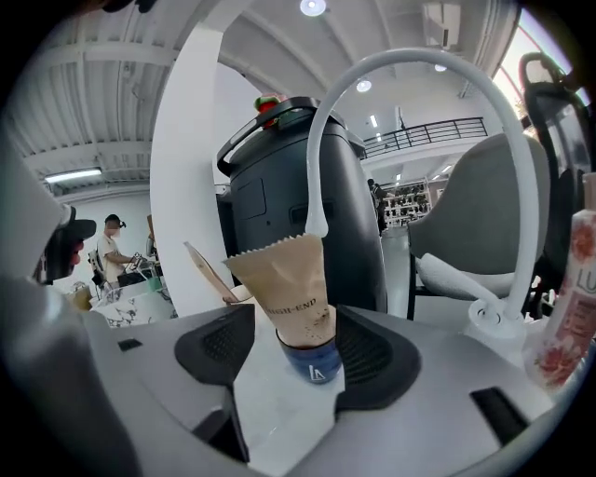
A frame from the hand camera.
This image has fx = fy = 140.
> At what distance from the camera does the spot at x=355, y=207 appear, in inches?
13.9
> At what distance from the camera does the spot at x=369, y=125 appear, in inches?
167.5
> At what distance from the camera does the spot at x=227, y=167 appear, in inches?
21.2
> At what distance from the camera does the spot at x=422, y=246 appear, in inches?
13.0
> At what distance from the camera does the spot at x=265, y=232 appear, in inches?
18.0
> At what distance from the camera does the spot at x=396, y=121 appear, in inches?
142.7
